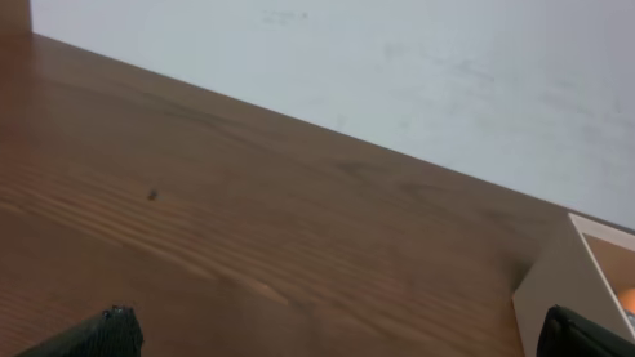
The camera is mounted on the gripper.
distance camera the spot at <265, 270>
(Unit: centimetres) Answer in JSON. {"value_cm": 34.6}
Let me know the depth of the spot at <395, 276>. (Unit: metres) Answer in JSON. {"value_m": 0.381}
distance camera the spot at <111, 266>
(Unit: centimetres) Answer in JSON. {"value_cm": 31.1}
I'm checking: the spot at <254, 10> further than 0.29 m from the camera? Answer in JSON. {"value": true}
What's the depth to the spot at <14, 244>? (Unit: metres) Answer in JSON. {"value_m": 0.305}
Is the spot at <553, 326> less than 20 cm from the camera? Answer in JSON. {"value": true}
